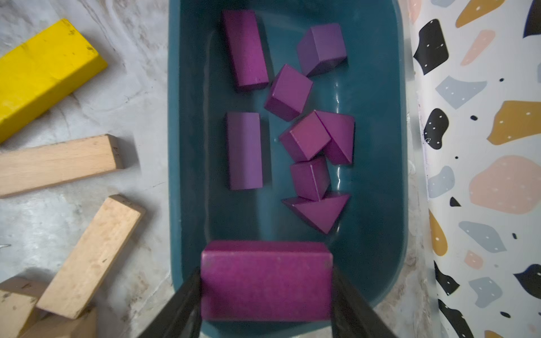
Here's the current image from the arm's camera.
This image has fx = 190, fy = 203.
Question: Point (x=201, y=109) — depth, in meters? Round it. Return JSON.
Answer: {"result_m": 0.16}

Question: What is the distance between point (x=44, y=322) and point (x=123, y=146), measured point to point, in meters? Round it. Return JSON.
Answer: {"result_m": 0.12}

Question: Point (x=265, y=198) — depth, in meters? Round it. Return JSON.
Answer: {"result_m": 0.18}

Question: Is point (x=85, y=216) less than 0.06 m out from the lens? Return JSON.
Answer: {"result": false}

